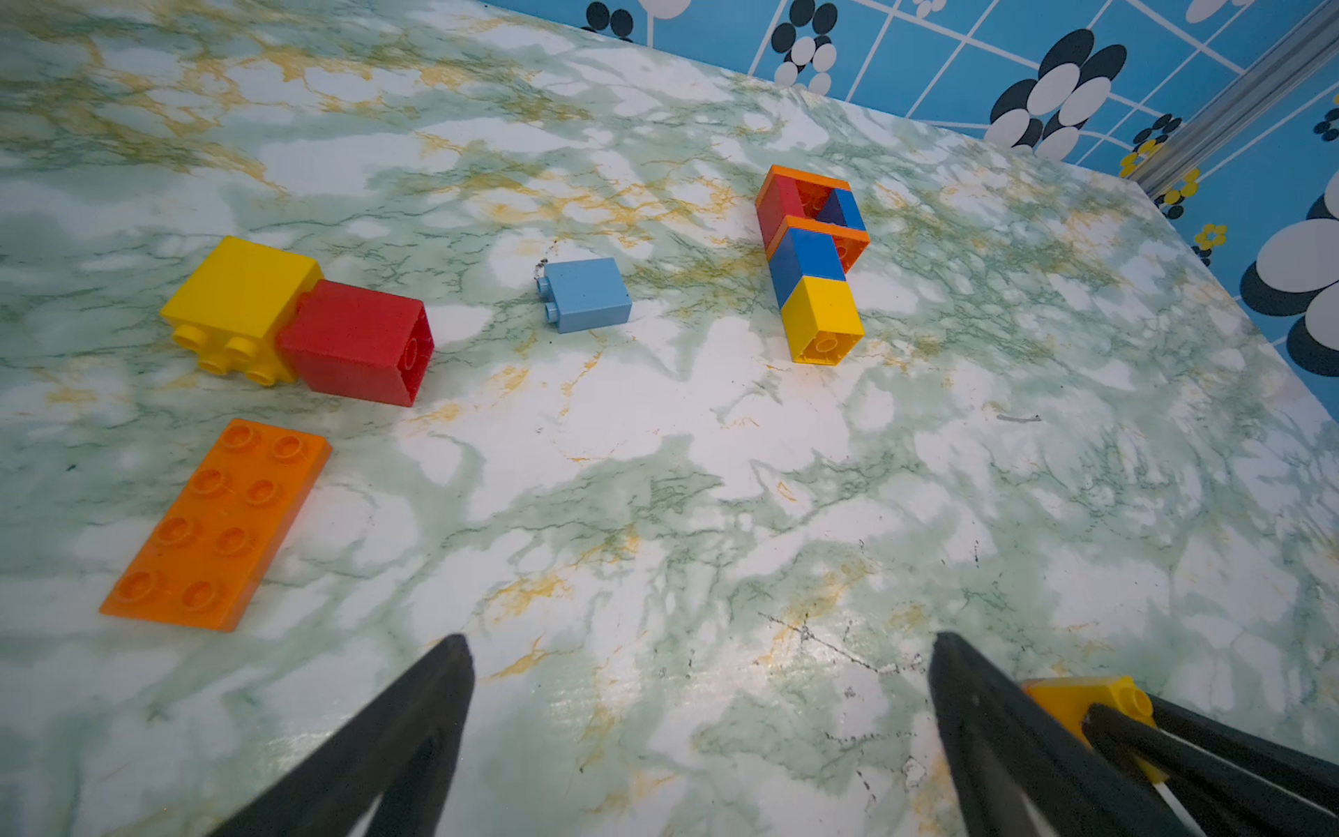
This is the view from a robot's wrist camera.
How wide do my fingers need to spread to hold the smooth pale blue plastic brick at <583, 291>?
1.7 in.
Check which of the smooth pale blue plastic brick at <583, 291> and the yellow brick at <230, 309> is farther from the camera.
The smooth pale blue plastic brick.
